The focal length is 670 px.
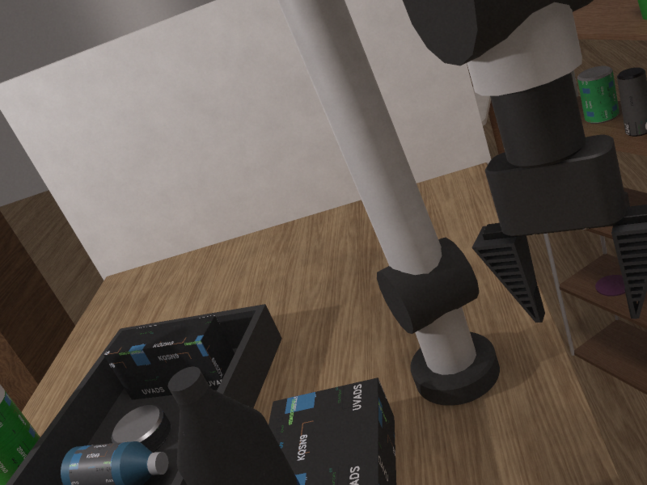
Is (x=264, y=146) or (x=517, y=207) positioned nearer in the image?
(x=517, y=207)

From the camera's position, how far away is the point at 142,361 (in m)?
1.08

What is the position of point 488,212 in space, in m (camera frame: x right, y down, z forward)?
(0.313, -0.057, 1.260)

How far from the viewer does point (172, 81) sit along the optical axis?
1.39 metres

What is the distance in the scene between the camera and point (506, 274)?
1.622 feet

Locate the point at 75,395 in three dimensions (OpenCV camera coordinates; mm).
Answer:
(-398, 246, 1069)

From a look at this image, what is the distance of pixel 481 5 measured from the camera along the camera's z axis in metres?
0.36

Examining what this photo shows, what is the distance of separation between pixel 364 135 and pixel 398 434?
1.271 feet

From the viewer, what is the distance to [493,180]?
0.46 m

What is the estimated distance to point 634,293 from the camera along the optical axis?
462mm

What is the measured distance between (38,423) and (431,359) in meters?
0.74

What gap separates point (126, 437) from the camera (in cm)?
98.9

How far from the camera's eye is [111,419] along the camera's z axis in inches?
43.59

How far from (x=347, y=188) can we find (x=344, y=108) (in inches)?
29.68

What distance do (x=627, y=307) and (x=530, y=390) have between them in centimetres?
97.7

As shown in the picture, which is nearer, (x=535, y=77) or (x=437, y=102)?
(x=535, y=77)
